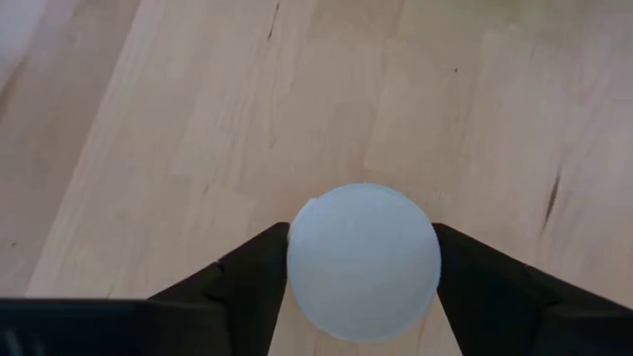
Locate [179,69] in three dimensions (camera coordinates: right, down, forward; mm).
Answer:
(-75, -59, 170)

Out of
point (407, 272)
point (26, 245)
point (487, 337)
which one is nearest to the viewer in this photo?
point (487, 337)

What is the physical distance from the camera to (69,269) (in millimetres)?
152

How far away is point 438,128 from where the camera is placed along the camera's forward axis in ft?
0.55

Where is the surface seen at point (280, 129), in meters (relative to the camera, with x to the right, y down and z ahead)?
(-0.020, -0.027, 0.166)

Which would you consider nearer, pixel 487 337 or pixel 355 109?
pixel 487 337

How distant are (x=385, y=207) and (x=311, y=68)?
105 mm

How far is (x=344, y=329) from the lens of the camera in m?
0.09

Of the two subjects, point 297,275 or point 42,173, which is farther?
point 42,173

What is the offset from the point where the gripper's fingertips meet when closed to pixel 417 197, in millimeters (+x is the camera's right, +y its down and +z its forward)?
(40, -11, 52)

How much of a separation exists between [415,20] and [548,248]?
0.14m

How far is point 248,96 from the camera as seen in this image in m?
0.17

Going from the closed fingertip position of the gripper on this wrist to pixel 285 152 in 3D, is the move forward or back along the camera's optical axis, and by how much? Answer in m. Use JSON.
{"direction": "forward", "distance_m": 0.055}

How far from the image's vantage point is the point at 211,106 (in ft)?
0.55

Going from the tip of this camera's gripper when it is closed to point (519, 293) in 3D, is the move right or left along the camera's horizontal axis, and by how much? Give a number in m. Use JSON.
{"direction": "right", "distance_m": 0.027}

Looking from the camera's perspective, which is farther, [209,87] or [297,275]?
[209,87]

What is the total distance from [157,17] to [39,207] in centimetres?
11.6

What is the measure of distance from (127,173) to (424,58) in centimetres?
16.8

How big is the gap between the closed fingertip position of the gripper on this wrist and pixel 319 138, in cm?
7.0

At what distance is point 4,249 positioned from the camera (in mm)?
153

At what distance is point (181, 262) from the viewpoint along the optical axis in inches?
6.06

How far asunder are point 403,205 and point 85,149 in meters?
0.16

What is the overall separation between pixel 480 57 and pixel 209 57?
0.486 feet

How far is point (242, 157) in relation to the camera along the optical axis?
163 mm

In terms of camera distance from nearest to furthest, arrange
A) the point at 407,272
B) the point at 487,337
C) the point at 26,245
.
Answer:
the point at 487,337, the point at 407,272, the point at 26,245

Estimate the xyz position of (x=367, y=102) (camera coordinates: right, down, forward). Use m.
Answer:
(0.025, -0.042, 0.170)

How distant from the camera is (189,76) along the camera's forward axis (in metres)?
0.17
